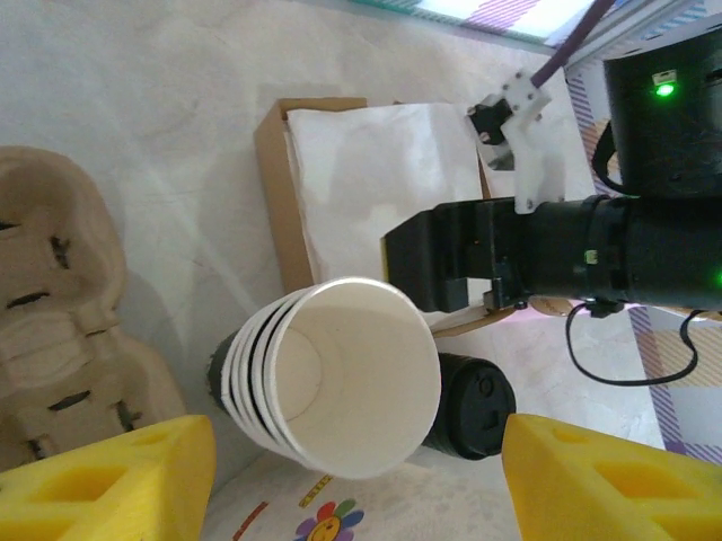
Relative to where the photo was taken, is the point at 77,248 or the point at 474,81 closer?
the point at 77,248

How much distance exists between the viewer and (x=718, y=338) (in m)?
0.627

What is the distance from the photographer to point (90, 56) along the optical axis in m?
0.333

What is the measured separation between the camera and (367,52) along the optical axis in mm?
480

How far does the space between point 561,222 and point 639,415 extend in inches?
20.54

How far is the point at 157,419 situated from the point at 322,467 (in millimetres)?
123

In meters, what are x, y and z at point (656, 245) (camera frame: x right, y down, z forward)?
(0.138, -0.012, 0.201)

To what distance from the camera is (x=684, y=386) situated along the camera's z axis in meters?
0.670

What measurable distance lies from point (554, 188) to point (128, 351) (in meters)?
0.265

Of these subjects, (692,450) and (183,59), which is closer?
(183,59)

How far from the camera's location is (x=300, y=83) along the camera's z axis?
0.427m

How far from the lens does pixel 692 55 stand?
160mm

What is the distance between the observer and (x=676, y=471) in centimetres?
6.6

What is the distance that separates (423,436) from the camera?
0.672 feet

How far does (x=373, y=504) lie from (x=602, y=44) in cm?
76.8

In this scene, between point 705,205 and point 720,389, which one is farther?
point 720,389

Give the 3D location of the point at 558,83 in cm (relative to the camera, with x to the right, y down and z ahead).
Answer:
(31.2, -28.8, 67.1)
